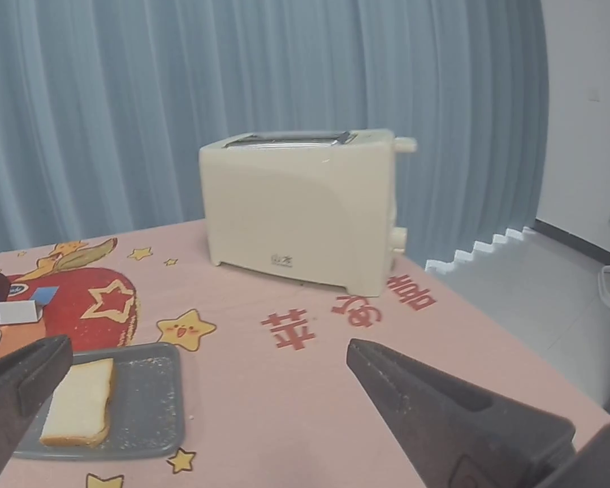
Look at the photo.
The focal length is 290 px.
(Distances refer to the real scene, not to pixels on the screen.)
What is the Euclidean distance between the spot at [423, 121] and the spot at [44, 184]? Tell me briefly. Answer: Close to 1624 mm.
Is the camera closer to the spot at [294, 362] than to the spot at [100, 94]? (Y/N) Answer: Y.
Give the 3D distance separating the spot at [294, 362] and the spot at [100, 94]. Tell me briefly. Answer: Approximately 962 mm.
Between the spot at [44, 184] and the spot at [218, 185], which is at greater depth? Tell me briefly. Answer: The spot at [44, 184], it's more distant.
